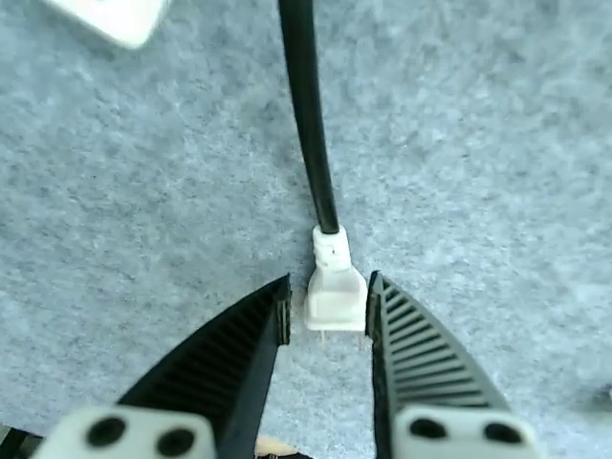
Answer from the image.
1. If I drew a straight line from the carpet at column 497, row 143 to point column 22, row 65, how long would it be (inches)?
4.4 inches
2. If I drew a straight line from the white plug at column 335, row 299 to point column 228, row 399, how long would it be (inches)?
2.4 inches
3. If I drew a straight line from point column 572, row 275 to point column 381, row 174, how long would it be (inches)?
2.8 inches
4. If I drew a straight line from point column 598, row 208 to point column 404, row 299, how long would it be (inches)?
2.2 inches
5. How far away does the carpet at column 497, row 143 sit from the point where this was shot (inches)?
4.1 inches
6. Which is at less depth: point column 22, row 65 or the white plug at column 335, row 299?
point column 22, row 65
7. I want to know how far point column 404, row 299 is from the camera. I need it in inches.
4.5 inches
